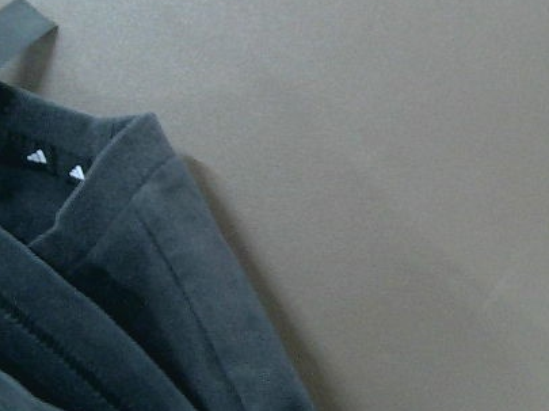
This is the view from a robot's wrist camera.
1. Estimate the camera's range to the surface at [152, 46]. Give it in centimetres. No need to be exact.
21 cm.
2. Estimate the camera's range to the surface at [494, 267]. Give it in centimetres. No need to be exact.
19 cm.
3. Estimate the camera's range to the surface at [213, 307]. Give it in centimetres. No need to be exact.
18 cm.
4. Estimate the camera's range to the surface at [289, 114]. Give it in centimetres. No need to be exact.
20 cm.
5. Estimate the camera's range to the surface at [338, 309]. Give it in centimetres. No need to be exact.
20 cm.
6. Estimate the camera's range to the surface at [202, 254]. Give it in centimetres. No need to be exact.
19 cm.
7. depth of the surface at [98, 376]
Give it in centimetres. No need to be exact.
18 cm.
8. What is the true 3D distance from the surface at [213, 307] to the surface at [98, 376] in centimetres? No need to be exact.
4 cm.
